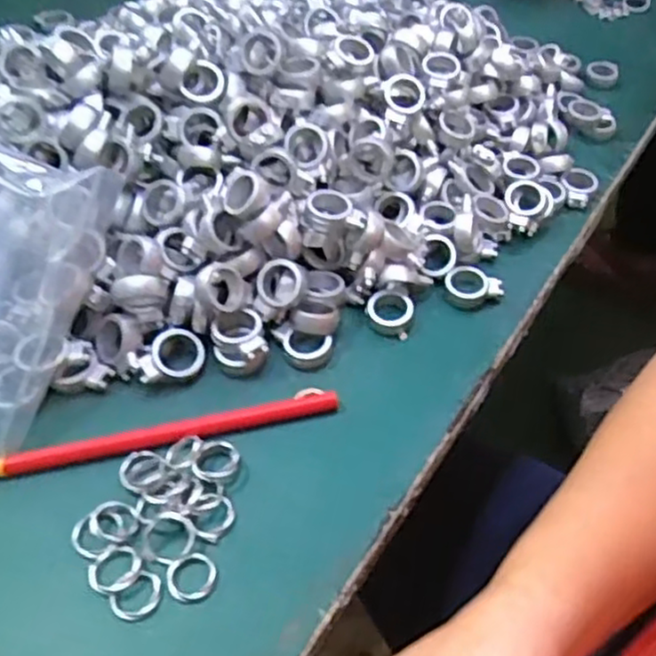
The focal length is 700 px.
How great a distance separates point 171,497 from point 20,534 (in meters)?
0.066

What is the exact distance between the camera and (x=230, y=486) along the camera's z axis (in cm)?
33.5

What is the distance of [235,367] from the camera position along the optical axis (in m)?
0.373

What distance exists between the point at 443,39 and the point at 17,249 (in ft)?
0.943

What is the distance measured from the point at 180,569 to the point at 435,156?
0.897ft

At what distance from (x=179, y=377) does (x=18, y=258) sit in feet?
0.371

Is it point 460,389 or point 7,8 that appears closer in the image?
point 460,389

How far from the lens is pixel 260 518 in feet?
1.069

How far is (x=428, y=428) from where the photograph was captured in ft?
1.163

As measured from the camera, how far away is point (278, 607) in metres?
0.302

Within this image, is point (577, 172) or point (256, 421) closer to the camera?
point (256, 421)

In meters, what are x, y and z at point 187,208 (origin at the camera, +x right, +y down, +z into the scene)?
(-0.076, -0.066, 0.394)

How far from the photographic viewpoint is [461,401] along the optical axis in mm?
364

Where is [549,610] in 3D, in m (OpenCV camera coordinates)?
(0.080, 0.101, 0.247)

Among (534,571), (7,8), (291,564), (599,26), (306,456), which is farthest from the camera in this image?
(7,8)

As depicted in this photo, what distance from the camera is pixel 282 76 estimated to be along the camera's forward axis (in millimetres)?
412

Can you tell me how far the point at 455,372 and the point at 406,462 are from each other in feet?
0.198

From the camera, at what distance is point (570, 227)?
44.1 cm

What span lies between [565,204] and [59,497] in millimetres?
338

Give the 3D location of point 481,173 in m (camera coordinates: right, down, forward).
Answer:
(0.099, -0.099, 0.435)

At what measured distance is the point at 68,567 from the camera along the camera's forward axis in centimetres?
31.7

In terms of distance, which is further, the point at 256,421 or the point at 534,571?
the point at 256,421

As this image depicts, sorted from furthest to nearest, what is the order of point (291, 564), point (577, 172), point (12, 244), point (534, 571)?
point (577, 172)
point (12, 244)
point (291, 564)
point (534, 571)
